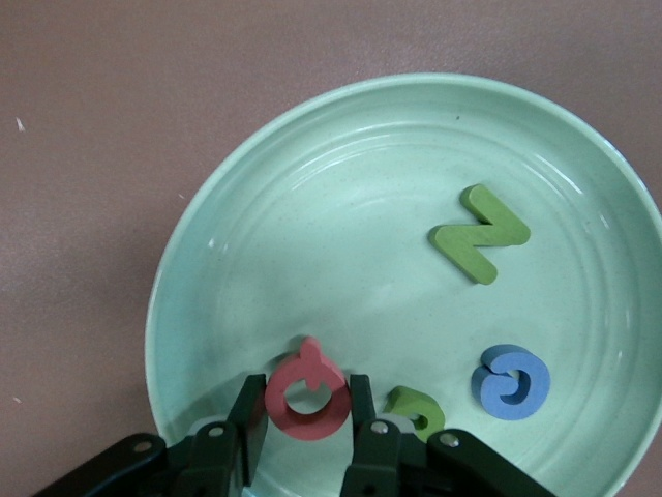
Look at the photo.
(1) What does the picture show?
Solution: A black gripper is positioned around a red letter-like piece on a pale green plate with other green and blue pieces.
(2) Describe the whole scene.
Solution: A pale green plate sits on a brown surface, holding several colorful letter-shaped pieces. Two are green, one is blue and one is red. Black gripper fingers reach in from the bottom, on either side of the red piece.
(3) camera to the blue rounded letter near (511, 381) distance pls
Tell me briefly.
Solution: 16.7 centimetres from the camera.
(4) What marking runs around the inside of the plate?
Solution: Faint concentric rings run around it.
